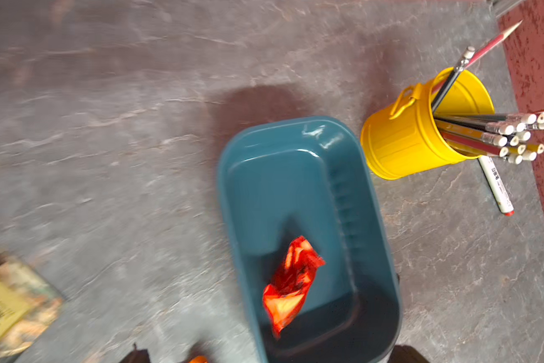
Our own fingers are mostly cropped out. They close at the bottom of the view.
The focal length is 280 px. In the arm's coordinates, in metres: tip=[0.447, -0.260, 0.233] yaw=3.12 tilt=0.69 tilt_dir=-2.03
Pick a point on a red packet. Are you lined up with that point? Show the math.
Red packet: pixel (287, 290)
Going straight down, the gripper lands at: (203, 282)
Error right in the picture ≈ 0.081 m
Error up in the picture ≈ -0.007 m
Picture right, in the arm's axes = (cos(yaw), sin(yaw)) = (cos(3.12), sin(3.12)) = (-1.000, 0.022)
Picture up, in the arm's axes = (-sin(yaw), cos(yaw)) = (-0.022, -1.000)
Move = error right · picture right + error up · picture up = 0.081 · (-1.000, 0.022) + (-0.007) · (-0.022, -1.000) = (-0.081, 0.009) m
New position = tip + move = (0.447, -0.260) + (-0.081, 0.009) = (0.366, -0.251) m
Distance to move = √((-0.081)² + 0.009²) = 0.081 m
Lined up (within 0.02 m)? 0.081 ≥ 0.02, so no
